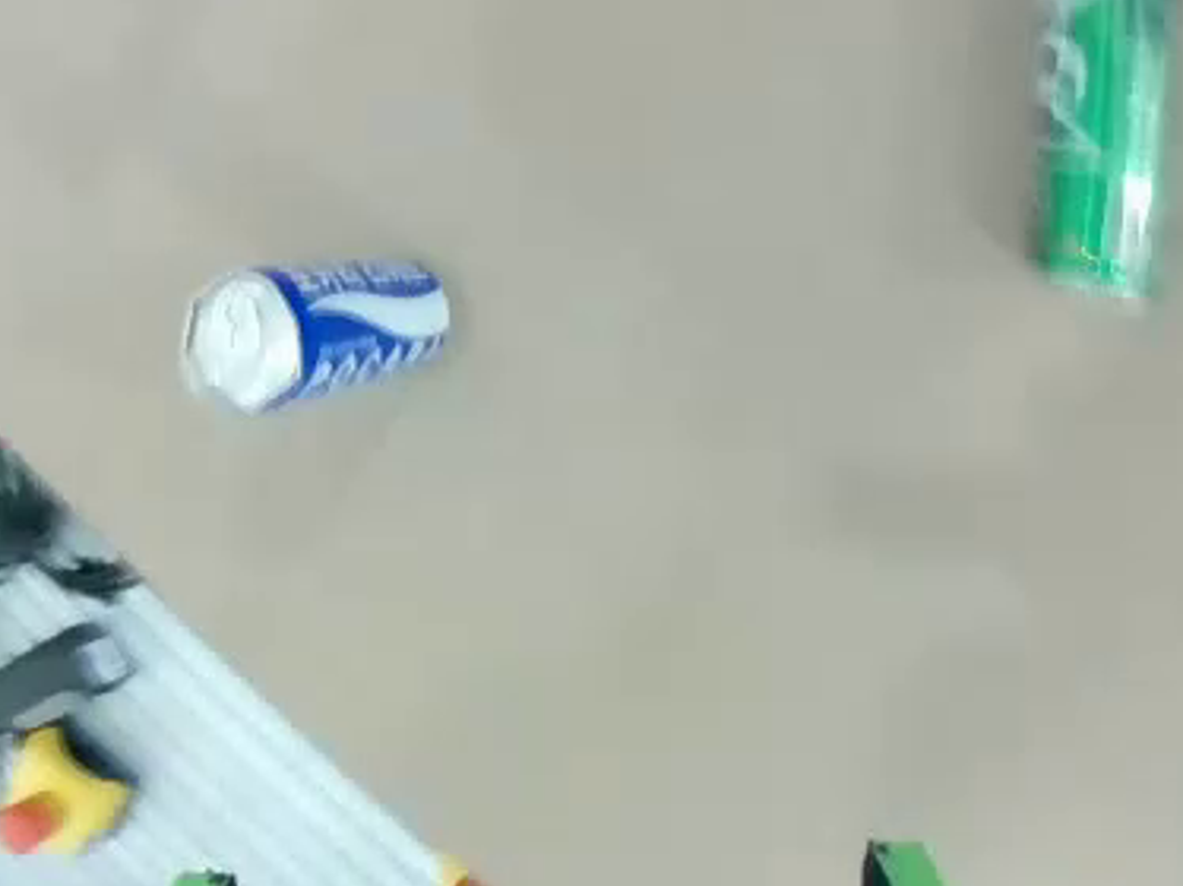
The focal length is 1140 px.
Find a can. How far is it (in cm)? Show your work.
Location: (273, 340)
Opposite edges: (298, 267), (329, 389)
Span in the image = √((329 - 298)² + (389 - 267)²) = 126 px
True span ≈ 4.9 cm
Depth = focal length · true span / span in the image = 1140 · 4.9 / 126 = 44.3 cm
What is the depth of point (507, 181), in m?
0.47
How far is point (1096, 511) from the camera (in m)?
0.41
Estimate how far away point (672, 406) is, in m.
0.47
